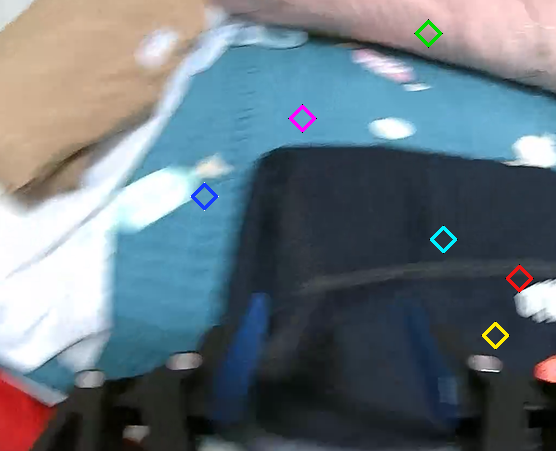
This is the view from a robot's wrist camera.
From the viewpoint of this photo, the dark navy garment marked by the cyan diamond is 239 mm away.
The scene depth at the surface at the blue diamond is 298 mm.
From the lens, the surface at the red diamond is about 214 mm away.
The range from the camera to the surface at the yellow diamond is 187 mm.
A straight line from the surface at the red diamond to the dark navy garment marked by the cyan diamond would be 76 mm long.
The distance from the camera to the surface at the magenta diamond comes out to 375 mm.
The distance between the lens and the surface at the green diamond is 404 mm.
